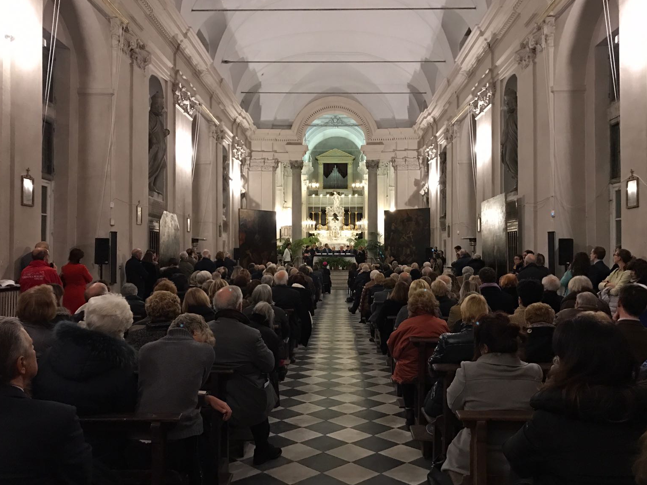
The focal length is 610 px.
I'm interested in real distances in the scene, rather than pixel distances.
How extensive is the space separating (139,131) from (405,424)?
29.9 ft

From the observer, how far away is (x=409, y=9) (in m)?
16.7

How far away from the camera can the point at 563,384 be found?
1959 mm

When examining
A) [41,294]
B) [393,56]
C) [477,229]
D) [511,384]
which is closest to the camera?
[511,384]

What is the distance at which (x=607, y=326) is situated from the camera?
1.96 metres

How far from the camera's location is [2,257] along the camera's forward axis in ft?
23.7

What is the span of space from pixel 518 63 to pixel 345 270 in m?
15.6

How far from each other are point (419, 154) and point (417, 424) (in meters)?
23.1

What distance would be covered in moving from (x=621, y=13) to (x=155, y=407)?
7681 mm

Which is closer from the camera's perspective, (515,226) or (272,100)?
(515,226)

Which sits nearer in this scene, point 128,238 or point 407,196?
point 128,238

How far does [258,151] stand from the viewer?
2823cm

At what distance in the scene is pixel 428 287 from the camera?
6.48 meters

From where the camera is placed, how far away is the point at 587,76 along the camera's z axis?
35.6ft

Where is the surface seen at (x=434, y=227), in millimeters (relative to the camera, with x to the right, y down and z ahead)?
(4360, -594, 24100)

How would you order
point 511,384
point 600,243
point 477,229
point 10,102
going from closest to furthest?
point 511,384 < point 10,102 < point 600,243 < point 477,229

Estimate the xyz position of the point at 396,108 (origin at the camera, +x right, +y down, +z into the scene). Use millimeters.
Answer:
(3314, -6061, 27774)

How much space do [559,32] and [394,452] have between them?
8.72 m

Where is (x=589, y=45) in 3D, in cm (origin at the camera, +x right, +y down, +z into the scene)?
(464, -344, 1063)

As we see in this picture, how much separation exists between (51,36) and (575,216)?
9469 millimetres

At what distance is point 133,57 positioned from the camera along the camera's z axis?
39.3ft

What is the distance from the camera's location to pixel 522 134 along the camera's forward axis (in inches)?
490

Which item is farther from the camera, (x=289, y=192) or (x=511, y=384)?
(x=289, y=192)
